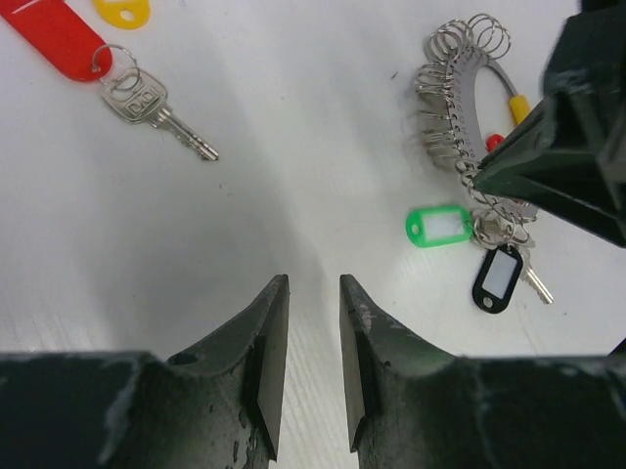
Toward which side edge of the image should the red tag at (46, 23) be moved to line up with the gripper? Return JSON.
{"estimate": "right"}
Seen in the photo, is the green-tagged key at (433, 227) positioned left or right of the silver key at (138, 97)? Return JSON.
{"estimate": "right"}
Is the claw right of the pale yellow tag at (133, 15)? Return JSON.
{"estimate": true}
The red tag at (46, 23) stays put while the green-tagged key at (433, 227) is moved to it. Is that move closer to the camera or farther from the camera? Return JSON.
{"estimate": "closer"}
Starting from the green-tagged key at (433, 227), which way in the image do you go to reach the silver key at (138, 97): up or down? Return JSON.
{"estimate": "up"}
